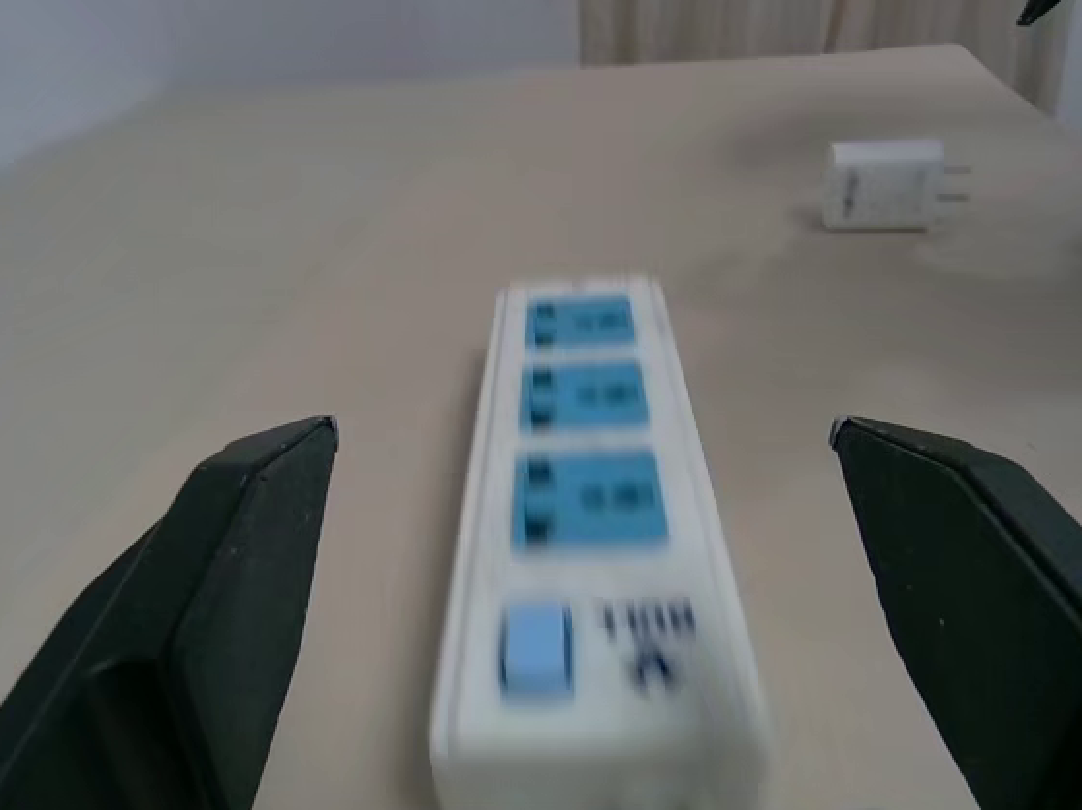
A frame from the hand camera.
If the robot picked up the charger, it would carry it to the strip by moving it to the left in the frame.
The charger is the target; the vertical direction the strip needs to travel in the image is up.
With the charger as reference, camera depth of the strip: closer.
